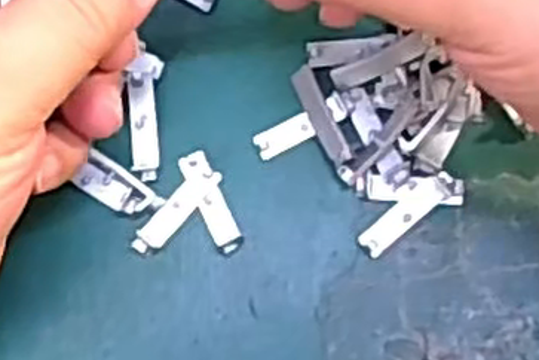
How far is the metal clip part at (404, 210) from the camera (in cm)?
27.3
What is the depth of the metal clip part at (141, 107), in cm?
27.6
